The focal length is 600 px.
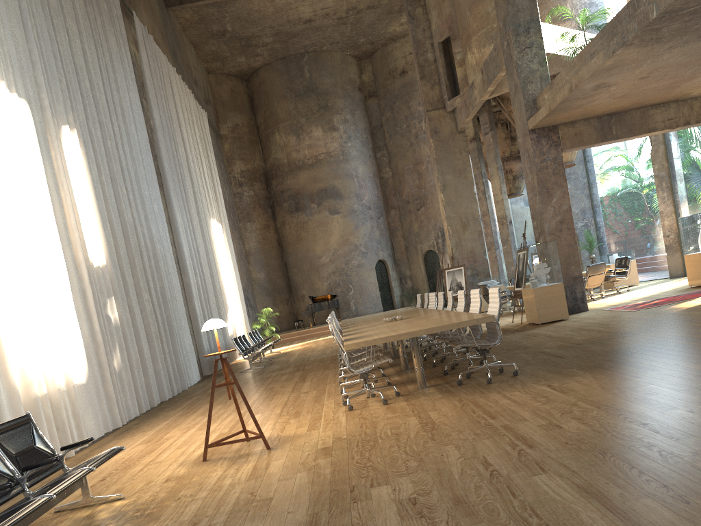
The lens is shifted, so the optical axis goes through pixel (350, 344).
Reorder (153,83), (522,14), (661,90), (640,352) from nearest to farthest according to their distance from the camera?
1. (640,352)
2. (661,90)
3. (522,14)
4. (153,83)

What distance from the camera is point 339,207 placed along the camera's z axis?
83.7 ft

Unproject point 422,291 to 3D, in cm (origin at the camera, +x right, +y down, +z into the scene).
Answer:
(325, -238, 2708)

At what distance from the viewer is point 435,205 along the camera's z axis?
84.7 ft

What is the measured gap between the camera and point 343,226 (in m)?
25.6

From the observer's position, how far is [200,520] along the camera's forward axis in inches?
154

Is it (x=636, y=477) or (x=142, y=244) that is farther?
(x=142, y=244)

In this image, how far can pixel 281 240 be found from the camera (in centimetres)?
2717

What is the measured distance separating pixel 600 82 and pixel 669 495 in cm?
883

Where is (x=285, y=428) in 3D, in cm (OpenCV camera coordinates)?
(-69, 89, 641)

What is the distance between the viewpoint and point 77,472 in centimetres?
411

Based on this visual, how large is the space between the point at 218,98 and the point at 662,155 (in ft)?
57.3

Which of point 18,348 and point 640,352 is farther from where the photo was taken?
point 640,352

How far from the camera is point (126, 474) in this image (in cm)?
571

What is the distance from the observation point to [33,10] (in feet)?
27.3

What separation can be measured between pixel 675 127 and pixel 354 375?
8977mm

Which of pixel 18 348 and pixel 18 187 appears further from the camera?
pixel 18 187

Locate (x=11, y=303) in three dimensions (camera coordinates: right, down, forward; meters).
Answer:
(-3.52, -0.42, 6.26)

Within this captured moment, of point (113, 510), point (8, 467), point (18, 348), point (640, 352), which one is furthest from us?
point (640, 352)

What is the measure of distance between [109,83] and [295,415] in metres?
7.89

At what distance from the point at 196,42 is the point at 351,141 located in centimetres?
714

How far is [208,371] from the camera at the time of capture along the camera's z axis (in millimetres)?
14387

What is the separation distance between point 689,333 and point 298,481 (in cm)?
549
